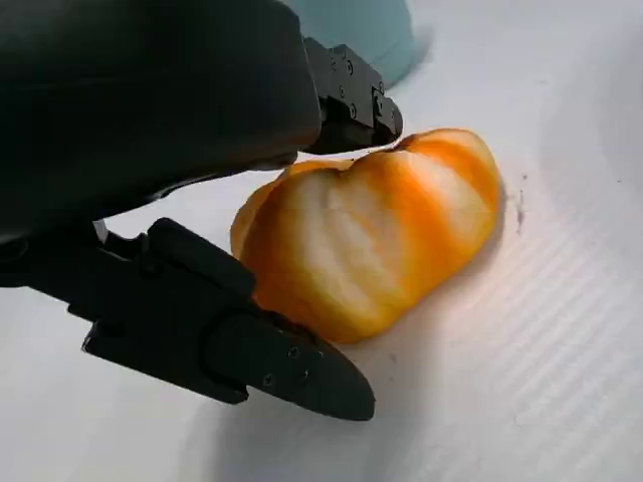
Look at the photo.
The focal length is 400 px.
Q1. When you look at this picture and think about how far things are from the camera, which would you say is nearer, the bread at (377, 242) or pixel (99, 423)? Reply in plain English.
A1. That's the bread at (377, 242).

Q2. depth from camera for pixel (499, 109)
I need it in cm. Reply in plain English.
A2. Close to 18.3 centimetres.

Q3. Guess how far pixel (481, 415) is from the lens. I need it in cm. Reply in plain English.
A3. Pixel (481, 415) sits about 10.4 centimetres away.

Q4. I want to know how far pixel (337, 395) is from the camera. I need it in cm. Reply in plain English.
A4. Depth: 10.1 centimetres.

